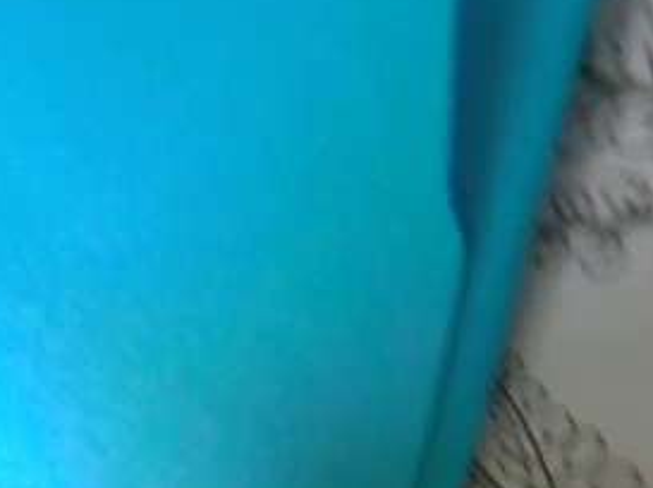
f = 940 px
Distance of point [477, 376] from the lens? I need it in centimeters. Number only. 6.4
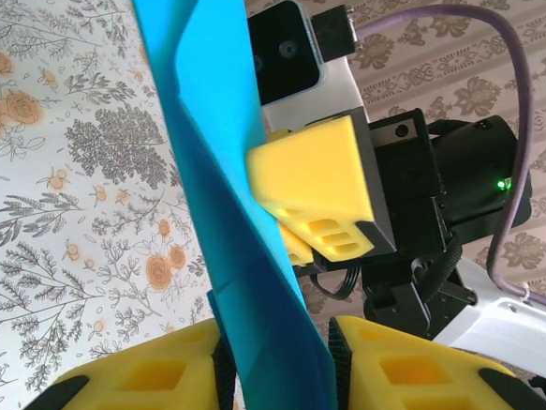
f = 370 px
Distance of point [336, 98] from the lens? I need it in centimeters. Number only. 18.0
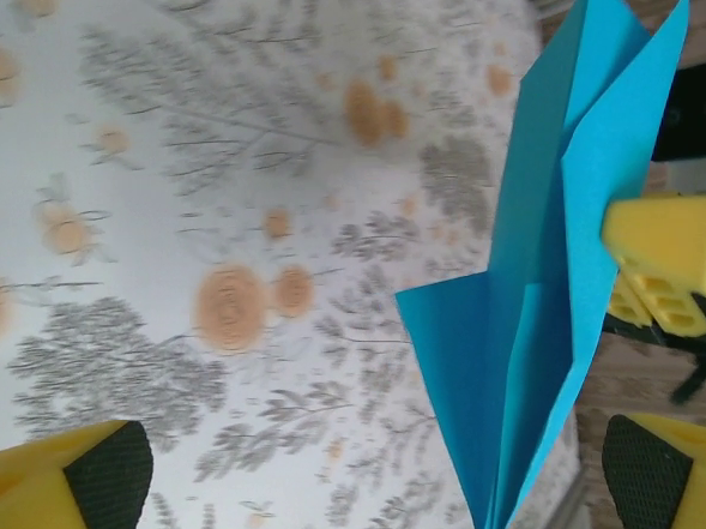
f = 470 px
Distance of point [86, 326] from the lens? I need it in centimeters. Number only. 17.6
